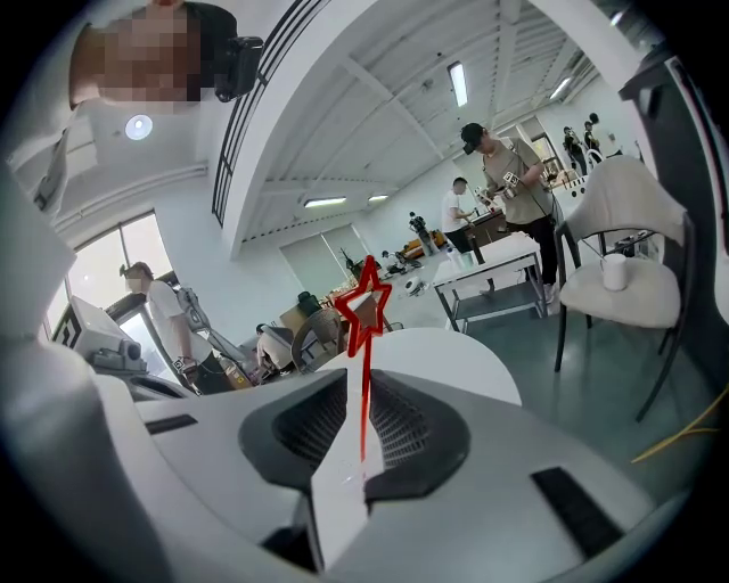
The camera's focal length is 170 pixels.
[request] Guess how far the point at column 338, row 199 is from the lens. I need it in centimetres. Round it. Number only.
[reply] 351
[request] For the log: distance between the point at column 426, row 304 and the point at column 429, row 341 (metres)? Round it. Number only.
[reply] 2.36
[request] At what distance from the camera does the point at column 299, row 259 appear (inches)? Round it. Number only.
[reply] 173
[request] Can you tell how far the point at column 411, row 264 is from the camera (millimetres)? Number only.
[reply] 4765
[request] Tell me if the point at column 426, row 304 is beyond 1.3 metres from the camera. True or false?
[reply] true
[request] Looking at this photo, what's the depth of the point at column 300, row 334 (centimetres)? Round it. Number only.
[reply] 137
